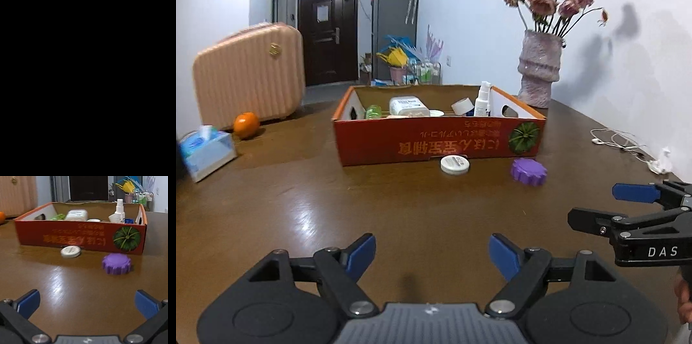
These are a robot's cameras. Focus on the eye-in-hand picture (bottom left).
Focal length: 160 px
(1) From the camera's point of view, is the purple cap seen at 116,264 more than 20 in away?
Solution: no
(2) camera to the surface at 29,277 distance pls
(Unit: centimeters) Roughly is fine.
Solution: 28 cm
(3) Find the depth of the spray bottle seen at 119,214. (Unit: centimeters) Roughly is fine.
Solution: 40 cm
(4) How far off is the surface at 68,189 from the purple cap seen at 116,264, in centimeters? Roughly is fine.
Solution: 474 cm
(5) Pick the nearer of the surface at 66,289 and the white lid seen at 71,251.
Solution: the surface at 66,289
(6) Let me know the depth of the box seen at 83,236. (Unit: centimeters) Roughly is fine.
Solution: 34 cm
